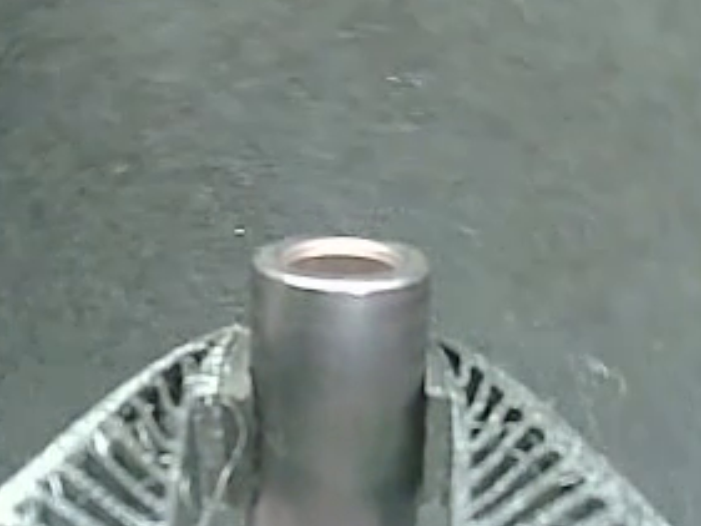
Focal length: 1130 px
[request] I'd like to know which is nearer the camera: the spot at (36,412) or the spot at (382,484).
[reply] the spot at (382,484)
[request] Estimate the true distance between the dark grey metal sleeve at (343,360) and the spot at (106,272). A rough figure will do.
[reply] 13 cm
[request] which one closer to camera, the spot at (455,492) or the spot at (515,325)?
[reply] the spot at (455,492)
[request] depth from camera for the spot at (430,362)
A rough figure will do.
[reply] 12 cm
[request] Is the dark grey metal sleeve at (343,360) more than 30 cm from where the picture was taken?
[reply] no
[request] I'd like the distance from the camera to the spot at (106,272). A rough figure will do.
[reply] 23 cm
[request] Kindly provide the distance between the spot at (455,492) and the spot at (430,362). A rough figure will do.
[reply] 2 cm
[request] What is the depth value of the spot at (235,163)? A rough figure will do.
[reply] 23 cm
